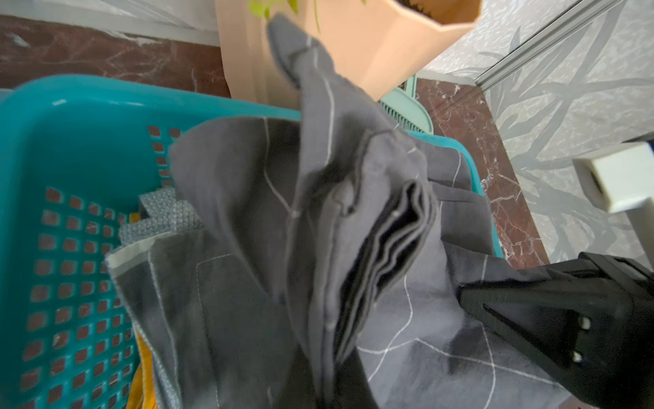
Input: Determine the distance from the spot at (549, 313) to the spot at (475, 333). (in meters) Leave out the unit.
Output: 0.049
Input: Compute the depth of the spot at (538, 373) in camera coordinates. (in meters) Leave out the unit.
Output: 0.160
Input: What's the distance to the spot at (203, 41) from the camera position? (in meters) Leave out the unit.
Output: 0.269
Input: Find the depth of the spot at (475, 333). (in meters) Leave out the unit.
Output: 0.175
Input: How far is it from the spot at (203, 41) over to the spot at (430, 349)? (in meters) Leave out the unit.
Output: 0.365
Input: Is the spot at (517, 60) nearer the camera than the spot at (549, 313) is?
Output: No.
